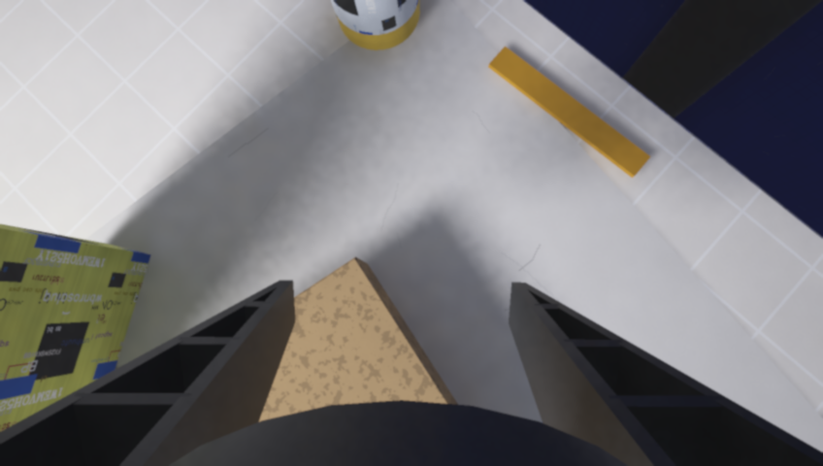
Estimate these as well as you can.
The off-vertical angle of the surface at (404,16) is 0 deg.
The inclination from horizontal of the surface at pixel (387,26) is 90 deg.
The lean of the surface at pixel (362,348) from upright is 90 deg.
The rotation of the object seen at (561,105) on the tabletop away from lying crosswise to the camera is 41 deg.
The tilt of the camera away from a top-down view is 9 deg.
